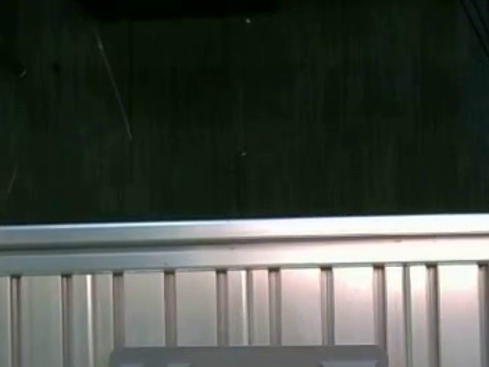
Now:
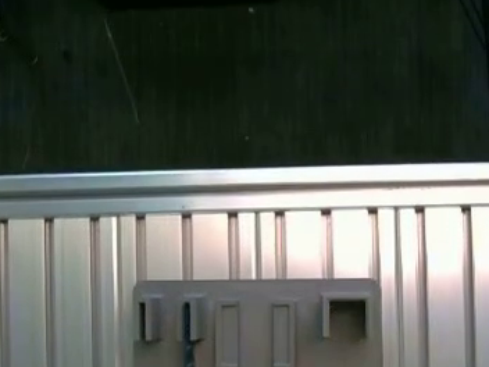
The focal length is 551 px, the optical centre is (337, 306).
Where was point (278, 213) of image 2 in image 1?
[272, 270]
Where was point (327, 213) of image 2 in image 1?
[327, 270]
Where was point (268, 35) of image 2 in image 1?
[266, 47]
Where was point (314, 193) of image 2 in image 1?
[313, 247]
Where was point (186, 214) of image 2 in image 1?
[170, 271]
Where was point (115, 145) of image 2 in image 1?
[107, 161]
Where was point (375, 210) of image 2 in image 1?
[382, 267]
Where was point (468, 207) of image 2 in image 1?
[486, 263]
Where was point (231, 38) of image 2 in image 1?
[227, 50]
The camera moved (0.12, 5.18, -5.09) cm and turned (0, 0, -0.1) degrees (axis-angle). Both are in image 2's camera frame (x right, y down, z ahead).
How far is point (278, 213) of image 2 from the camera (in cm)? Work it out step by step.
Same point in image 1: (272, 270)
Lens distortion: small
Corrected for the turn = (272, 270) rotated by (0, 0, 0.1) degrees = (272, 270)
Disparity in y = 270 − 213 = 57 px
Pixels from centre = 270 − 306 = -36 px
Depth = (focal length × move down − pixels from centre × move ahead) ÷ disparity = (551 × 5.18 − (-36) × (-5.09)) ÷ 57 = (2854.18 − 183.24) ÷ 57 = 2670.94 ÷ 57 = 46.9 cm
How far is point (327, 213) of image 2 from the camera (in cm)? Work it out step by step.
Same point in image 1: (327, 270)
Lens distortion: small
Corrected for the turn = (327, 270) rotated by (0, 0, 0.1) degrees = (327, 270)
Disparity in y = 270 − 213 = 57 px
Pixels from centre = 270 − 306 = -36 px
Depth = (focal length × move down − pixels from centre × move ahead) ÷ disparity = (551 × 5.18 − (-36) × (-5.09)) ÷ 57 = (2854.18 − 183.24) ÷ 57 = 2670.94 ÷ 57 = 46.9 cm
